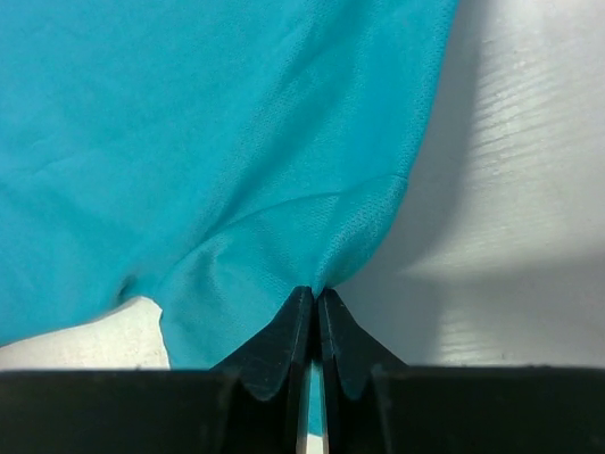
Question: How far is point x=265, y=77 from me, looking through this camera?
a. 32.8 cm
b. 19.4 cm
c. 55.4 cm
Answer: b. 19.4 cm

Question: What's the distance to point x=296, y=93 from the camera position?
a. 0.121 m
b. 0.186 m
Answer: b. 0.186 m

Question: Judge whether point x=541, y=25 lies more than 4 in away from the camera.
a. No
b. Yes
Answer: b. Yes

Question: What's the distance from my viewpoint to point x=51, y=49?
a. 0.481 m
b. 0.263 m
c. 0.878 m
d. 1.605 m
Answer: b. 0.263 m

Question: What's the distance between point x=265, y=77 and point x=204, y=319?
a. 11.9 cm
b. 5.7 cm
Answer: a. 11.9 cm

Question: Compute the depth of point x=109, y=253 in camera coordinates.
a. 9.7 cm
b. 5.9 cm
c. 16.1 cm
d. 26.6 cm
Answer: d. 26.6 cm

